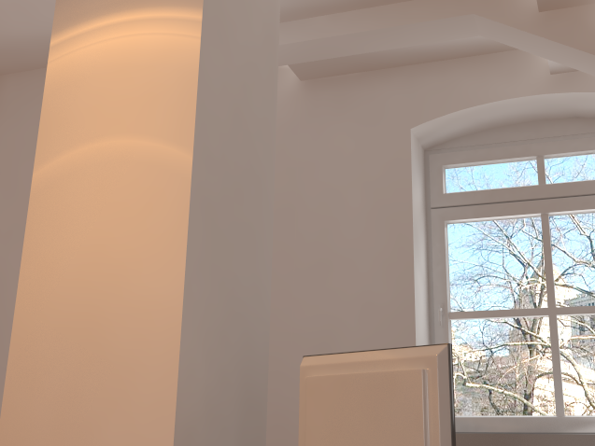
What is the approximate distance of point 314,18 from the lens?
13.7 ft

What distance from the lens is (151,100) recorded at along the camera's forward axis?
2.82 meters

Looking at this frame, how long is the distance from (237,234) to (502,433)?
82.7 inches

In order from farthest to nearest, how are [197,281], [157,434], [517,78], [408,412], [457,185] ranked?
1. [457,185]
2. [517,78]
3. [197,281]
4. [157,434]
5. [408,412]

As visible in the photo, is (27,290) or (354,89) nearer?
(27,290)

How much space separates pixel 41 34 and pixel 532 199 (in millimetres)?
3164

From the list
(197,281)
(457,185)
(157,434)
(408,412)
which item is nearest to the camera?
(408,412)

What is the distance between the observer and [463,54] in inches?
178

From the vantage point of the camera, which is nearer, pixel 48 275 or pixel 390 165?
pixel 48 275

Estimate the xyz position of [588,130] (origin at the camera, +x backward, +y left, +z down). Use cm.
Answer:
(-455, -161, -52)

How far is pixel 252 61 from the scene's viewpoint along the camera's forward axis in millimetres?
3249

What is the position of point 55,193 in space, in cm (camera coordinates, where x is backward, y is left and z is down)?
(-286, 83, -10)

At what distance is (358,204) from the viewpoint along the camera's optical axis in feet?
14.9

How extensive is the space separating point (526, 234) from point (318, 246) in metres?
2.36

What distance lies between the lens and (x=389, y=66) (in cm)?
468

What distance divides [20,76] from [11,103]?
196 mm

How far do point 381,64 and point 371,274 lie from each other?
1203 millimetres

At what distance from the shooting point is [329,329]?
4410 millimetres

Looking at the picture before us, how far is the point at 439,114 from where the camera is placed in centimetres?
452

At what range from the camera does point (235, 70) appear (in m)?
3.08

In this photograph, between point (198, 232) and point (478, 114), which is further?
point (478, 114)

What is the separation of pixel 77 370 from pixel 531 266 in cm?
433

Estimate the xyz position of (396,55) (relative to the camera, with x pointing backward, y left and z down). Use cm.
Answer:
(-455, -55, -93)
